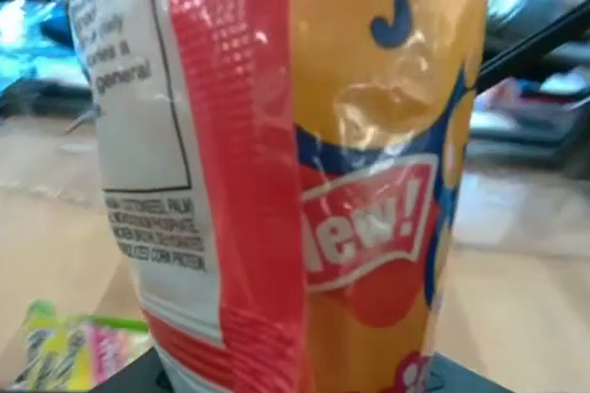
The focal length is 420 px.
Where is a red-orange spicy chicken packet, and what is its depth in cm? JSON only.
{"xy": [283, 122], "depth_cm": 4.9}
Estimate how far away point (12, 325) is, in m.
0.298
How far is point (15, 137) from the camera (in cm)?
49.7
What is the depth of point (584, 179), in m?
0.478
